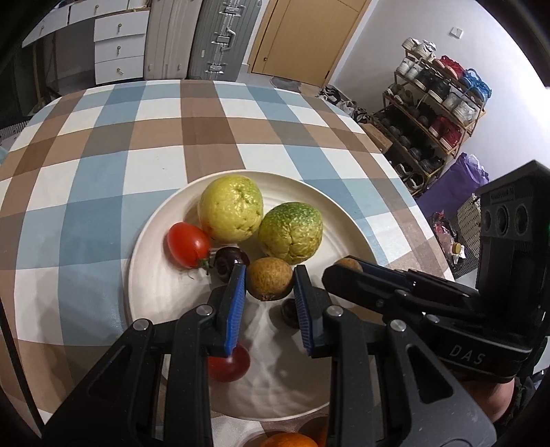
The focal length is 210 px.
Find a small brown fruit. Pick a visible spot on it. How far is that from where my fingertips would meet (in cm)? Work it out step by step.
Where the fingertips would meet: pixel (269, 271), depth ≈ 13.1 cm
Small brown fruit: pixel (271, 279), depth ≈ 11.9 cm
Ahead = object depth - fingertip depth = 11.9 - 13.1 = -1.2 cm
Right of the fingertips ≈ 0.1 cm
Down from the fingertips ≈ 0.2 cm
Total distance = sqrt(ahead^2 + right^2 + down^2) = sqrt((-1.2)^2 + 0.1^2 + 0.2^2) = 1.2 cm
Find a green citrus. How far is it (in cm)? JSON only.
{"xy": [290, 232], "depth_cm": 16.6}
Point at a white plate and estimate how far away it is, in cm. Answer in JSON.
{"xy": [151, 275], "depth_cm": 14.3}
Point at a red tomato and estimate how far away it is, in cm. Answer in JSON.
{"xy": [188, 244], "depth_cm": 15.4}
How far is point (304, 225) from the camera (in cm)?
16.9
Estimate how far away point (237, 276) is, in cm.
10.8
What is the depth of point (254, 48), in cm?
167.4
